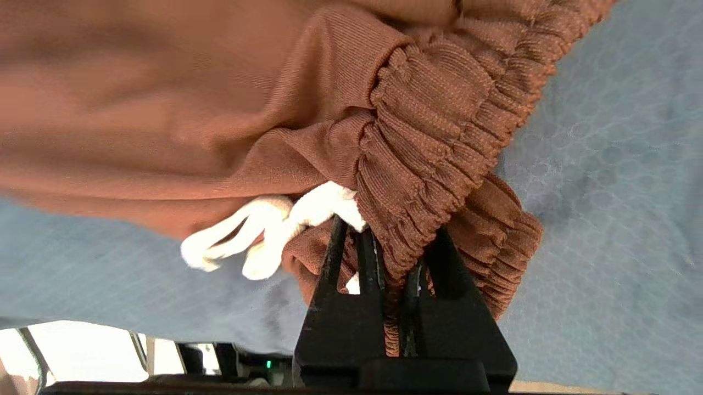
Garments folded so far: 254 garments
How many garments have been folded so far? So far, 254 garments have been folded.
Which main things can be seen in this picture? A brown garment with an elastic band, a white cord, a black gripper and a blue-grey surface are in view.
Give the depth of the drawstring at x=263, y=230 relative to the camera. Answer in a sentence. As far as I can tell, the drawstring at x=263, y=230 is 14.9cm from the camera.
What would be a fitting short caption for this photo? Gripper holding brown garment
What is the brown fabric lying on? The brown fabric is lying on a blue-grey surface with a faint honeycomb-like pattern.
